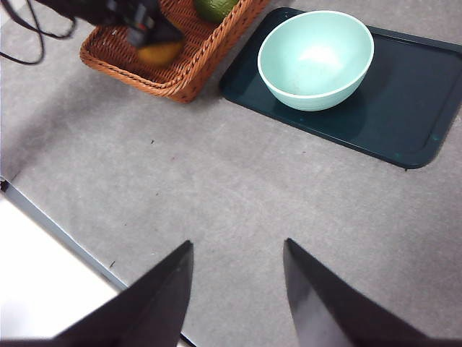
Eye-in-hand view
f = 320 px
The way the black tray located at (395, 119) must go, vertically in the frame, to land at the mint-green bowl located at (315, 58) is up.
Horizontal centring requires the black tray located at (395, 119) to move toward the left.
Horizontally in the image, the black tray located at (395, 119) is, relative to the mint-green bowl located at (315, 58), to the right.
